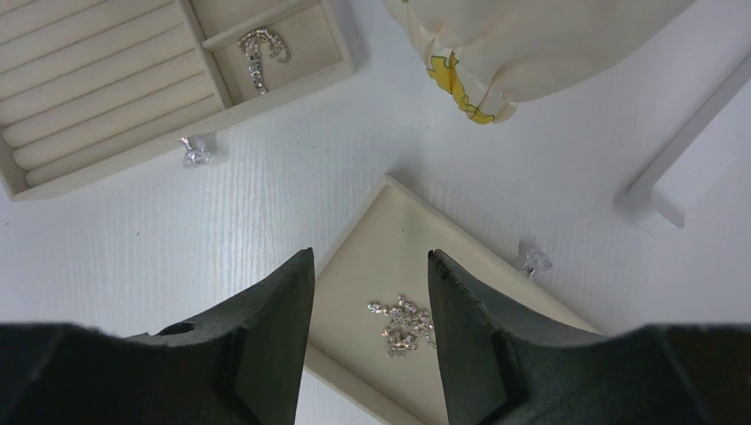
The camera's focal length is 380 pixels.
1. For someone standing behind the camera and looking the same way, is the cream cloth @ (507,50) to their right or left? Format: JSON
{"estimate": "right"}
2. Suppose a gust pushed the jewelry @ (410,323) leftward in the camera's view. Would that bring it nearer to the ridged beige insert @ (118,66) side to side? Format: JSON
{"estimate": "yes"}
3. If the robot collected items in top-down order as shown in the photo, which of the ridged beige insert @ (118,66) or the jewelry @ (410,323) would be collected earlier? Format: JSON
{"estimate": "the ridged beige insert"}
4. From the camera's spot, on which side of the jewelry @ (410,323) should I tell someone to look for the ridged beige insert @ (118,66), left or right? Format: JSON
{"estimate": "left"}
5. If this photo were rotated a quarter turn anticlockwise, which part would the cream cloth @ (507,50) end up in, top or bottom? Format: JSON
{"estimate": "top"}
